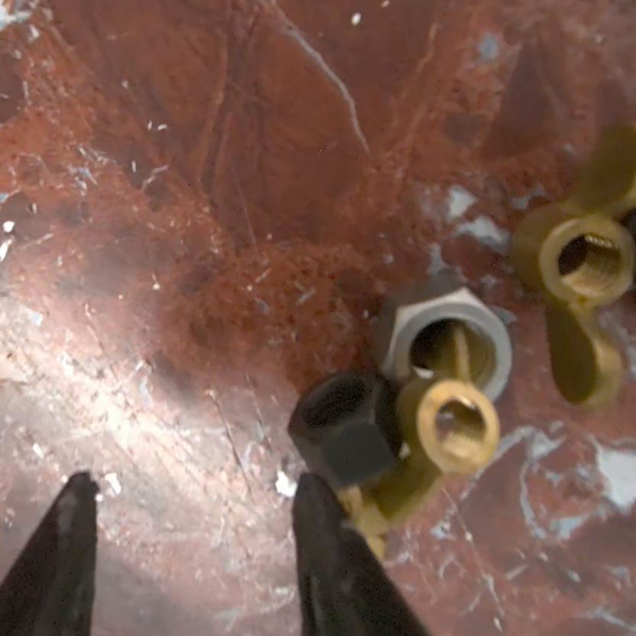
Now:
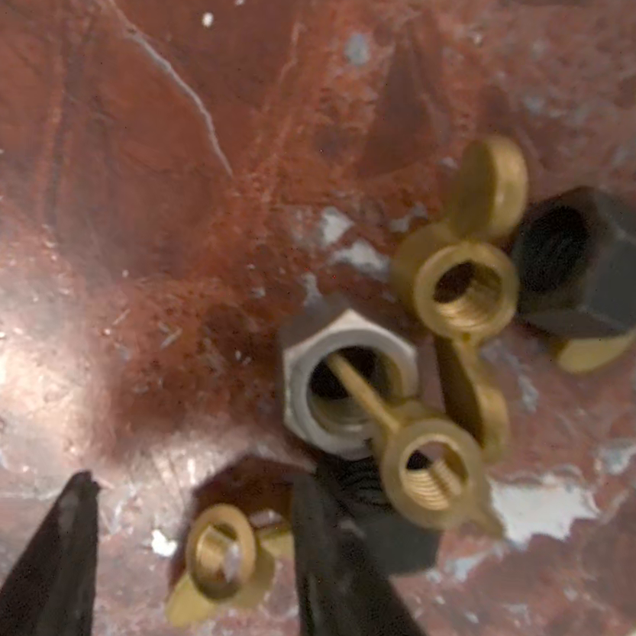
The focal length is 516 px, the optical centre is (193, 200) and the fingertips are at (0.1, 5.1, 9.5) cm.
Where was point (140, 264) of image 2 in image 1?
[283, 229]
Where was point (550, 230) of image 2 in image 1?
out of view
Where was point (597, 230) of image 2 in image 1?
out of view
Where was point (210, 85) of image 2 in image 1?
[355, 75]
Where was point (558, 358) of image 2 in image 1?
out of view
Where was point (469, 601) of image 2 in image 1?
[572, 560]
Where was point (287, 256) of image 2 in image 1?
[415, 227]
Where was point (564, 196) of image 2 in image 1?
out of view
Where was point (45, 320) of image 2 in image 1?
[195, 275]
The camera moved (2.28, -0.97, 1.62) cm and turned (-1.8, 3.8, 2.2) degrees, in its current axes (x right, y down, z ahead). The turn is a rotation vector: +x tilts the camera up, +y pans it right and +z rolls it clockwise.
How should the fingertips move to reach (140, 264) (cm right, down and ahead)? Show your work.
Match in image 1: (283, 229)
Lens distortion: small
With the camera's turn undone = (283, 229) rotated by (1.8, -3.8, -2.2) degrees = (249, 210)
Shift in x = 249 - 140 = 109 px
Pixels from centre = 249 - 193 = 56 px
Depth = (focal length · move right - pixels from centre · move ahead) / shift = (516 · 2.28 - 56 · 1.62) / 109 = (1176.48 - 90.72) / 109 = 1085.76 / 109 = 10.0 cm
Right of the camera = (x - centre x) · depth / focal length = (140 - 193) · 10.0 / 516 = -1.0 cm
Down from the camera = (y - centre y) · depth / focal length = (264 - 200) · 10.0 / 516 = 1.2 cm
From the fingertips = (right, down, depth) - fingertips = (-1.0, 1.2, 10.0) - (0.1, 5.1, 9.5) = (-1.1, -3.9, 0.5) cm
Between the fingers? no
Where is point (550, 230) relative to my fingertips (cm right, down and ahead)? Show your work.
Match in image 1: out of view, so can't triangulate
Estimated depth ≈ 8.8 cm
Right of the camera = (x - centre x) · depth / focal length = (550 - 193) · 8.8 / 516 = 6.1 cm
Down from the camera = (y - centre y) · depth / focal length = (230 - 200) · 8.8 / 516 = 0.5 cm
From the fingertips = (right, down, depth) - fingertips = (6.1, 0.5, 8.8) - (0.1, 5.1, 9.5) = (6.0, -4.6, -0.7) cm
Between the fingers? no
